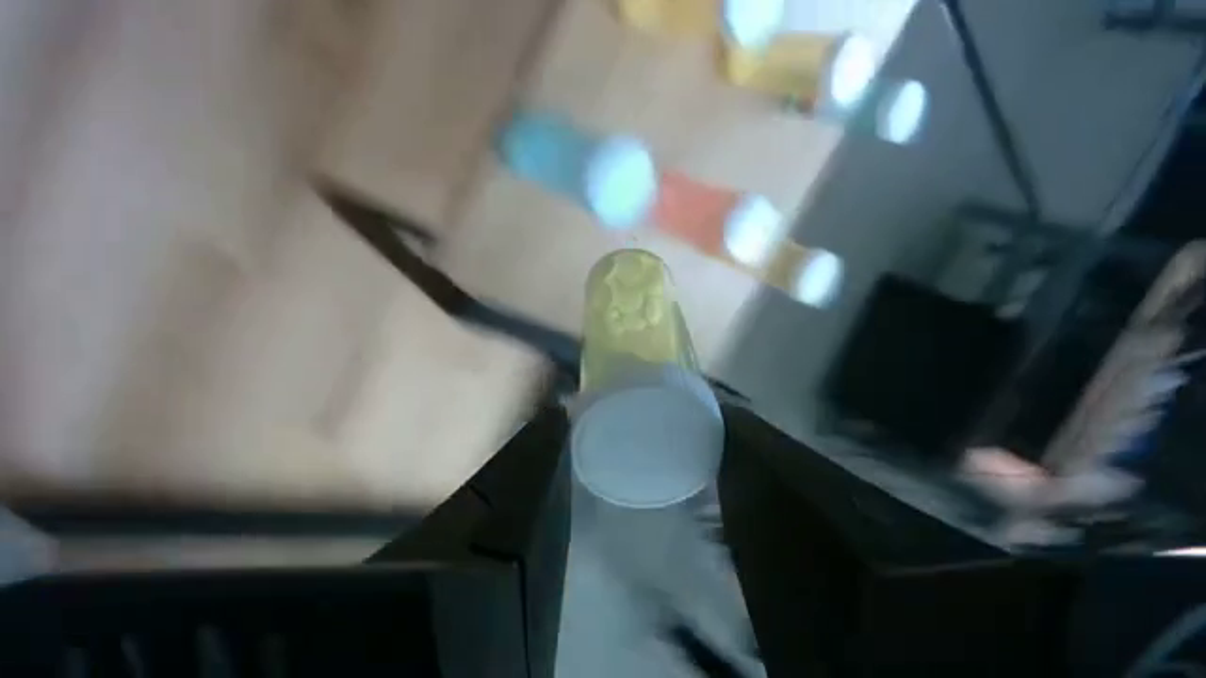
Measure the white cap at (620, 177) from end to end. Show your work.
Real size ≈ 3.0 cm
Edges: (620, 136), (620, 228)
Size in pixels = 228 − 136 = 92 px
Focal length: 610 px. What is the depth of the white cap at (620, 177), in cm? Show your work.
Distance from the camera = focal length × real size / size in pixels = 610 × 3.0 / 92 = 19.9 cm
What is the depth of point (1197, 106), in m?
3.36
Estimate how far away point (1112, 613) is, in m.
0.04
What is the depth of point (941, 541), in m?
0.06
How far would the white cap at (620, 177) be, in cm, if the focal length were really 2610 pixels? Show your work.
Distance from the camera = focal length × real size / size in pixels = 2610 × 3.0 / 92 = 85.1 cm
